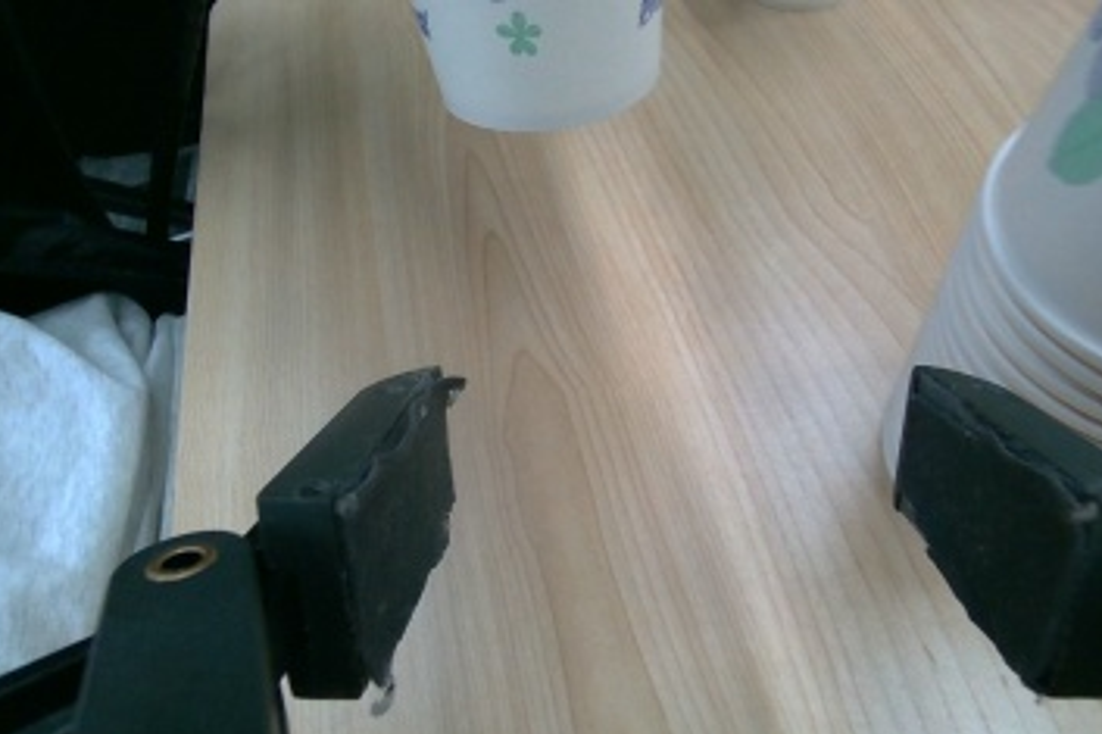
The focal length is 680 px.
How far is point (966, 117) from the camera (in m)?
0.261
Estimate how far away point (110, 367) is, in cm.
25.0
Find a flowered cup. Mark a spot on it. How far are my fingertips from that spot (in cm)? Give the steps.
Where the fingertips would meet: at (673, 413), depth ≈ 11.2 cm
Flowered cup: at (544, 64), depth ≈ 13.9 cm
Forward = object depth − fingertip depth = 13.9 − 11.2 = 2.7 cm
Right of the fingertips ≈ -2.4 cm
Down from the fingertips ≈ -7.0 cm
Total distance = √(forward² + right² + down²) = √(2.7² + (-2.4)² + (-7.0)²) = 7.9 cm
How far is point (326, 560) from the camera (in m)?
0.064
